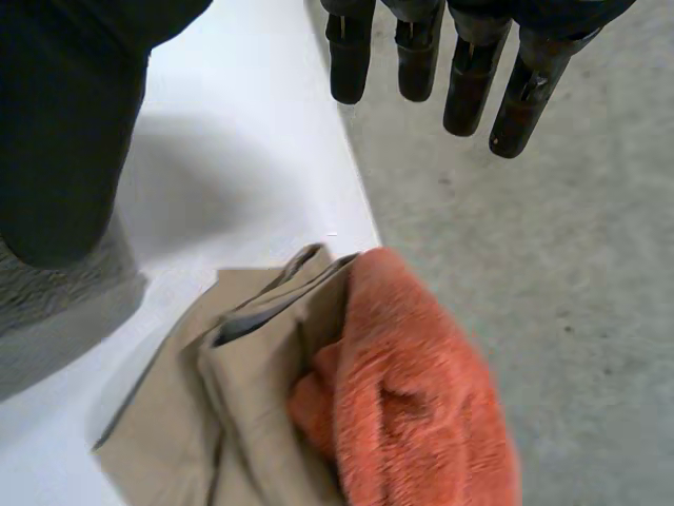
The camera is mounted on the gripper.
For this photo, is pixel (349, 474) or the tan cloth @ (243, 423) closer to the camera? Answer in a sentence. Looking at pixel (349, 474) and the tan cloth @ (243, 423), the camera sits closer to pixel (349, 474).
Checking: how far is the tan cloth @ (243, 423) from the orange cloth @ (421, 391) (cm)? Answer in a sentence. The actual distance between the tan cloth @ (243, 423) and the orange cloth @ (421, 391) is close to 8.0 cm.
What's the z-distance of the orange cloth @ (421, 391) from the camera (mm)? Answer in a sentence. The estimated depth of the orange cloth @ (421, 391) from the camera is 141 mm.
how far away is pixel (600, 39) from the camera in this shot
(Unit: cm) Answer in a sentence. Pixel (600, 39) lies at roughly 44.2 cm from the camera.
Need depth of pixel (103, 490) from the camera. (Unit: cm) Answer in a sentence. The z-distance from the camera to pixel (103, 490) is 16.2 cm.
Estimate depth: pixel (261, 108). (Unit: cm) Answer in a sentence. The estimated depth of pixel (261, 108) from the camera is 35.2 cm.
